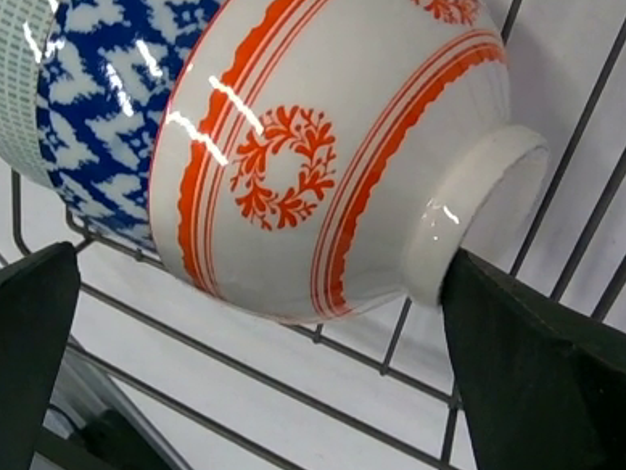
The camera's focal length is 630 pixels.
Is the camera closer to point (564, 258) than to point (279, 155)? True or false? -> False
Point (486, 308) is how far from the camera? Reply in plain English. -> The range from the camera to point (486, 308) is 0.118 meters.
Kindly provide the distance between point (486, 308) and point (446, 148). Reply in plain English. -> Measured point to point, point (486, 308) and point (446, 148) are 0.034 meters apart.
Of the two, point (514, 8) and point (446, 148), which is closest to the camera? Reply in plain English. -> Of the two, point (514, 8) and point (446, 148), the one nearest the camera is point (446, 148).
